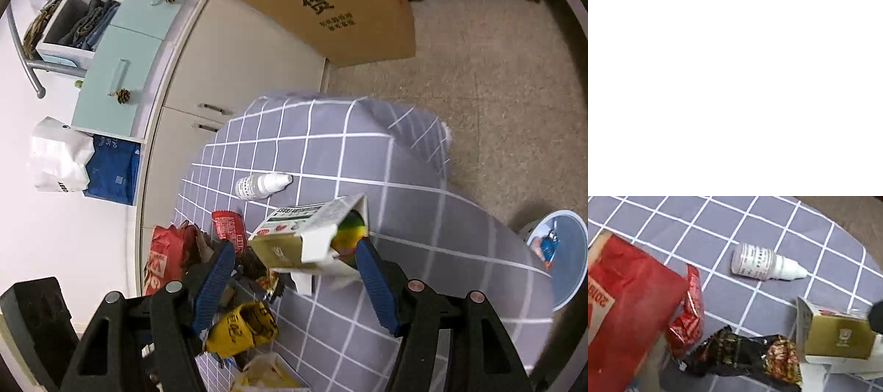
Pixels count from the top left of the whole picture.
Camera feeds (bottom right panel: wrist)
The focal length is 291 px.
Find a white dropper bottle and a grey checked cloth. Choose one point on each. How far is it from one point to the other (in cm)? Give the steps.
White dropper bottle: at (764, 261), depth ≈ 21.1 cm
Grey checked cloth: at (797, 240), depth ≈ 25.0 cm
Offset in the image plane ≈ 4.0 cm
Depth offset = 25.0 - 21.1 = 3.9 cm
Distance = √(offset in the image plane² + depth offset²) = √(4.0² + 3.9²) = 5.6 cm
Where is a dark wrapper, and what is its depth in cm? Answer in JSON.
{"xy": [745, 356], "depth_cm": 19.2}
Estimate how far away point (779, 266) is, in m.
0.220
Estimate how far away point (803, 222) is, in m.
0.257
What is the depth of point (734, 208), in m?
0.247
